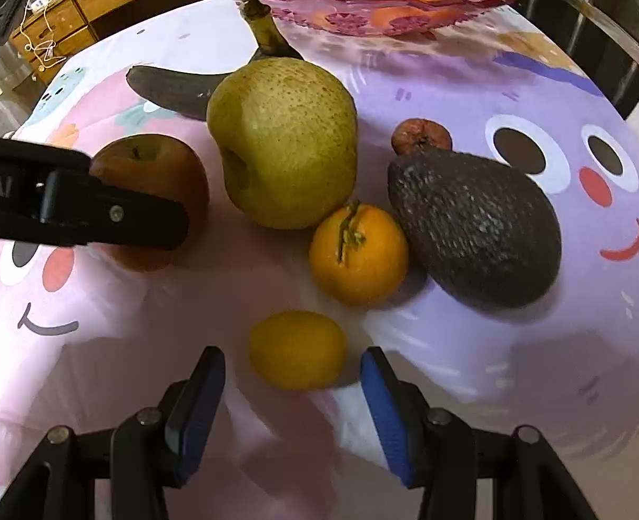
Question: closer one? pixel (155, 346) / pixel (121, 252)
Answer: pixel (121, 252)

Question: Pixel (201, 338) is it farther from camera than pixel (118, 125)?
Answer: no

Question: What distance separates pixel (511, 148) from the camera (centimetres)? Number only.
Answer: 17.3

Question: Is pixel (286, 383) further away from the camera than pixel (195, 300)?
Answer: no

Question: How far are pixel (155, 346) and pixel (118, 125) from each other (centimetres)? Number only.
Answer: 19.1

